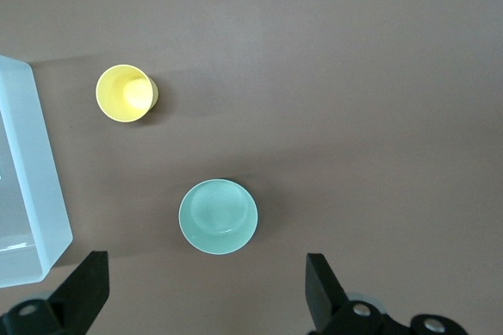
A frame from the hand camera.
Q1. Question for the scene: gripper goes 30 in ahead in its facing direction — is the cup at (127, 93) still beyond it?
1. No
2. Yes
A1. 1

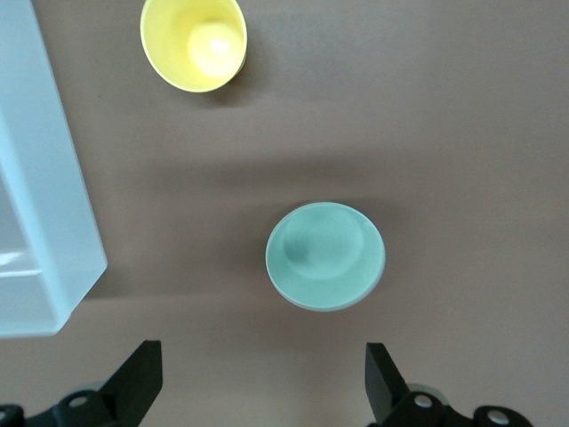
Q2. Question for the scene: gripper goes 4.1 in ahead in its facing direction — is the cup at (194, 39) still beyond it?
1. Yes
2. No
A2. 1

